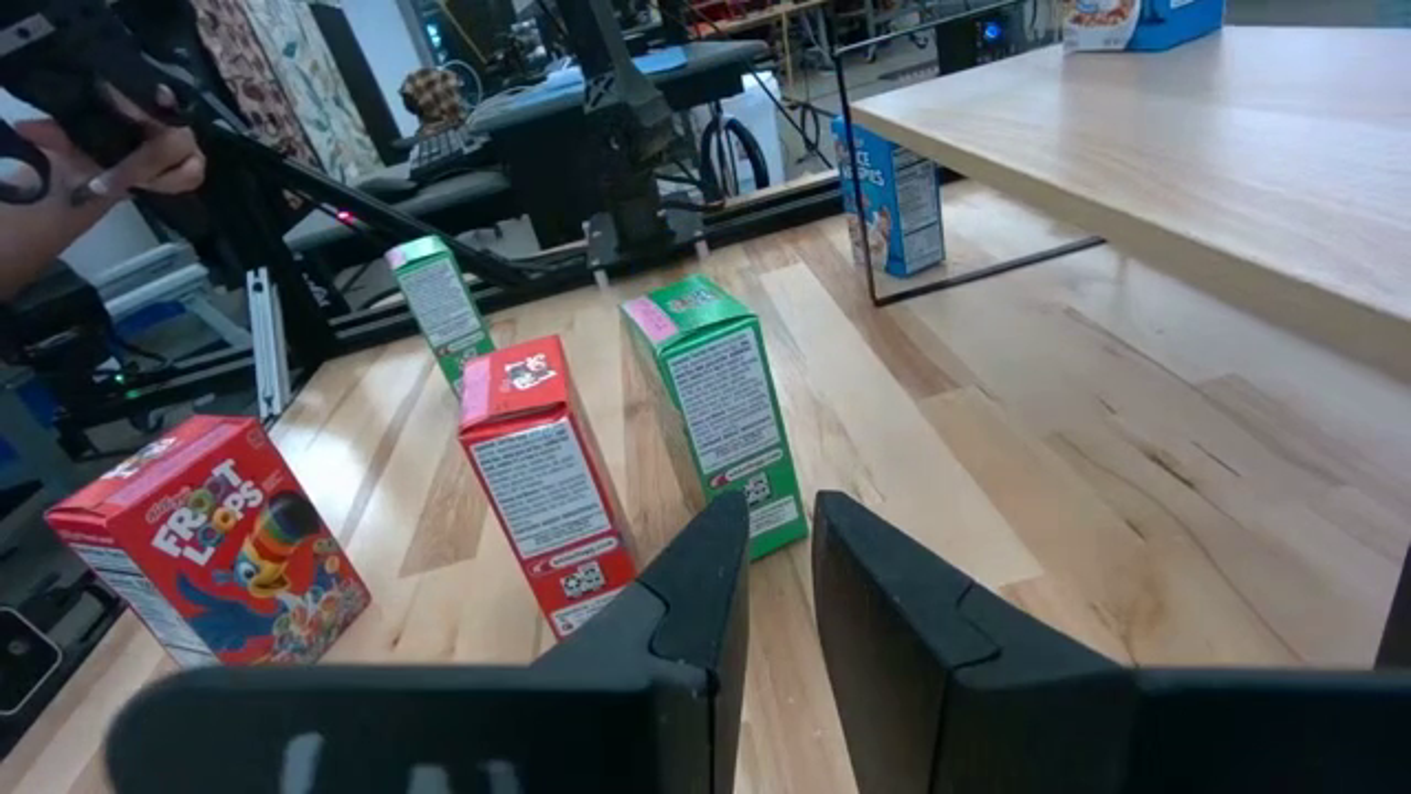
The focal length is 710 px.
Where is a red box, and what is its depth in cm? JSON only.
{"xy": [192, 528], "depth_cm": 30.1}
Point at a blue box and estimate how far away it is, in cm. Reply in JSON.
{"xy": [905, 239], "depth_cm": 56.4}
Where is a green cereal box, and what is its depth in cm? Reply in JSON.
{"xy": [693, 329], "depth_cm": 28.7}
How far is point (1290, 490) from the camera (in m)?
0.295
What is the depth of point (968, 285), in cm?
53.1
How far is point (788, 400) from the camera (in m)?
0.451
